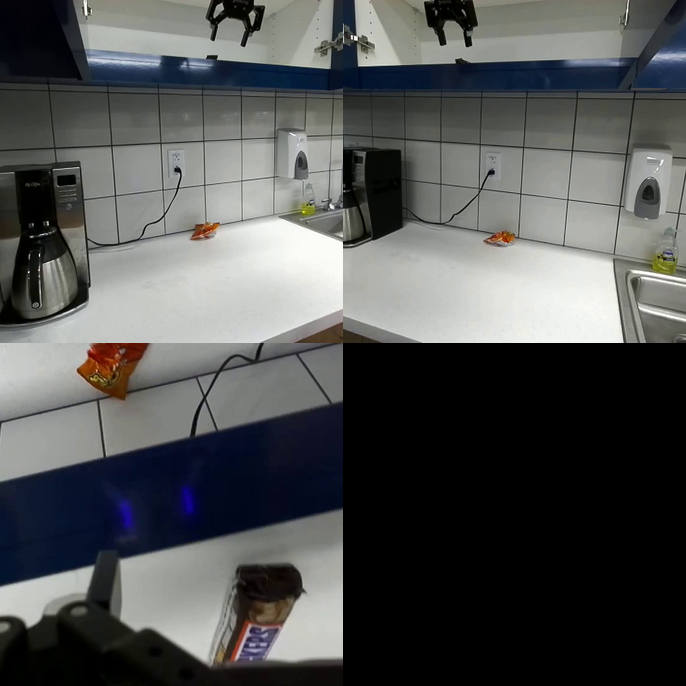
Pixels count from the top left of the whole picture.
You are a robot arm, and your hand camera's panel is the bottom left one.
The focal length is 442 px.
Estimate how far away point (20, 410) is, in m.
0.88
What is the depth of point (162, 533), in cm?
21.1
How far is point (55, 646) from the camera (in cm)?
11.1
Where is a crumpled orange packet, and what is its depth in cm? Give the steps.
Pixel: (115, 364)
Edge pixels: (88, 350), (134, 370)
Size in the image = √((134 − 88)² + (370 − 350)²) = 50 px
True size ≈ 9.3 cm
Depth = focal length × true size / size in the image = 442 × 9.3 / 50 = 82.2 cm
